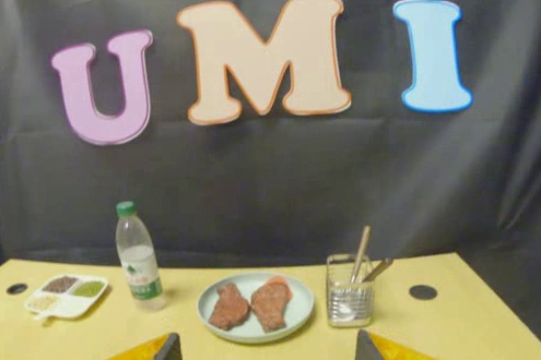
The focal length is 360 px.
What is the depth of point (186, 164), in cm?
82.0
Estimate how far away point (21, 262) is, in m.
0.822
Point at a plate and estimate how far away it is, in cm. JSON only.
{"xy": [245, 333], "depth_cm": 55.3}
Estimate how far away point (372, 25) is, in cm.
69.7
